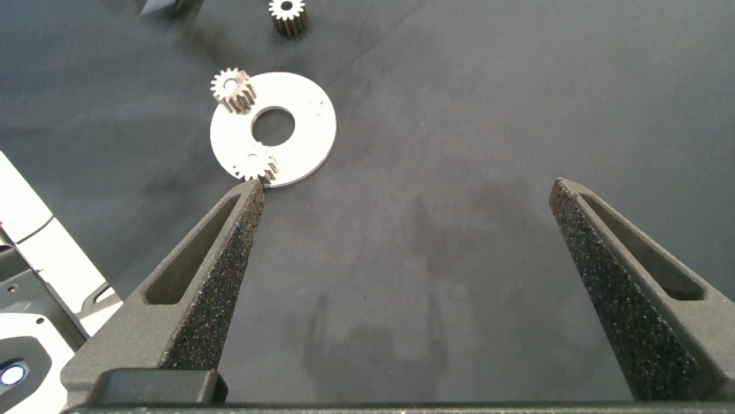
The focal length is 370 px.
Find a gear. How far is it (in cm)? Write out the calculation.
Location: (233, 90)
Edge pixels: (221, 104), (248, 76)
Apparent size = sqrt((248 - 221)^2 + (104 - 76)^2) = 39 px
Real size: about 4.2 cm
Depth = focal length * real size / apparent size = 370 * 4.2 / 39 = 39.8 cm
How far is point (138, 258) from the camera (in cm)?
37.9
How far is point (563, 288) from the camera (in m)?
0.36
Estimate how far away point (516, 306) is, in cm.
35.8
